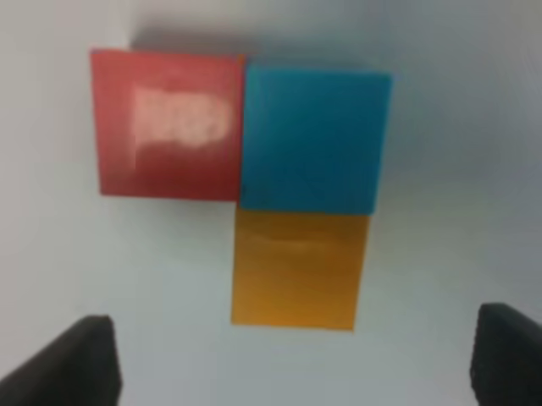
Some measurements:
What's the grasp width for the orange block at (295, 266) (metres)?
0.039 m
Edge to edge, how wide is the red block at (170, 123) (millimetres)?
40 mm
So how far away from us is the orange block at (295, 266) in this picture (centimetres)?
15.6 cm
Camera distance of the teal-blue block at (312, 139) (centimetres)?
13.9 cm
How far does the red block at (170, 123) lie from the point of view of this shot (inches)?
5.5 in
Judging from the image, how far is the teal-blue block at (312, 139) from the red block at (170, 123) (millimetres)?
39 mm
